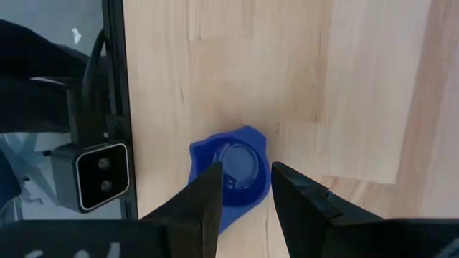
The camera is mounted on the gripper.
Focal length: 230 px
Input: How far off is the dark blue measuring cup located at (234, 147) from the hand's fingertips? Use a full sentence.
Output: The gap between the jaw tips and the dark blue measuring cup is about 2.0 inches.
